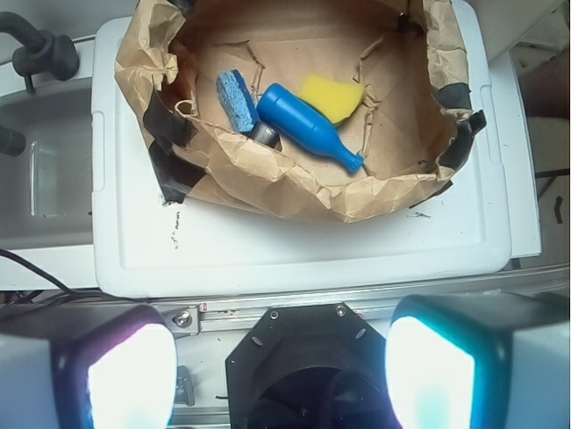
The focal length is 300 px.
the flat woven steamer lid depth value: No flat woven steamer lid visible
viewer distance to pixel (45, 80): 29.5 cm
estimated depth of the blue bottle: 23.9 cm
